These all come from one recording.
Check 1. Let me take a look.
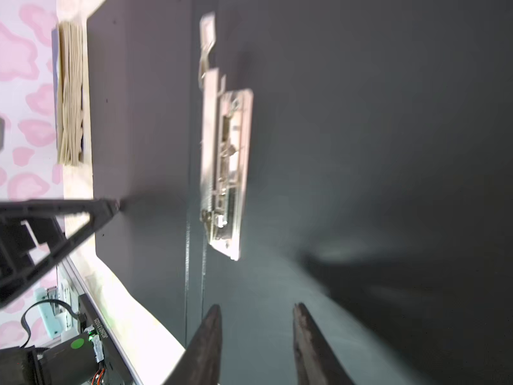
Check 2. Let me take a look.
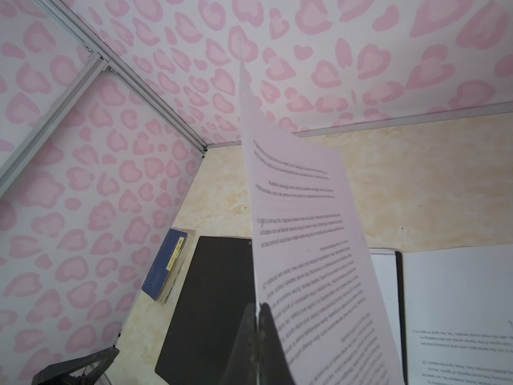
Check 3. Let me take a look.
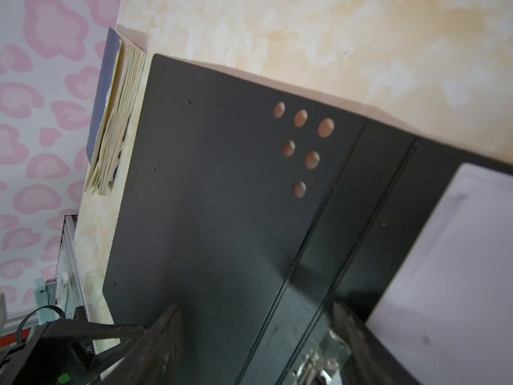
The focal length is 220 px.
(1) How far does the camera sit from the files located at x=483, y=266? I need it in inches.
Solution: 2.6 in
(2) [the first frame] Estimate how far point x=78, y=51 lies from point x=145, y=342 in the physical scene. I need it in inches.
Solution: 14.5 in
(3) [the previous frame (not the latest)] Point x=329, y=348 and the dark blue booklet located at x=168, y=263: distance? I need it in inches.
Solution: 22.9 in
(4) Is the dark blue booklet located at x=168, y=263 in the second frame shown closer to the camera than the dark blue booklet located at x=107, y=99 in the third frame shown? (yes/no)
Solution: No
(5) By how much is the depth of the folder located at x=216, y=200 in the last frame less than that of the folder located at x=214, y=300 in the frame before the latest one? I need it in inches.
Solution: 13.5 in
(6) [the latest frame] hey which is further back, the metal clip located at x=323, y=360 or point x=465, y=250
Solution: The metal clip located at x=323, y=360
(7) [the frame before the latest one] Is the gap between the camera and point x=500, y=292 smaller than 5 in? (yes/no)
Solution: No
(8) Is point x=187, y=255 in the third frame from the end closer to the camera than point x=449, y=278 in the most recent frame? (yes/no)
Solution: No
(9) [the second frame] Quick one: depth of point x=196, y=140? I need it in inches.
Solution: 33.5 in
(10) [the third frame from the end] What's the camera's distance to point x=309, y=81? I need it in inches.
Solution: 3.9 in
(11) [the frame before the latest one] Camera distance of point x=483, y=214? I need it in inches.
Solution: 12.3 in
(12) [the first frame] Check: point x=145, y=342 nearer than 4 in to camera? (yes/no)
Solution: No
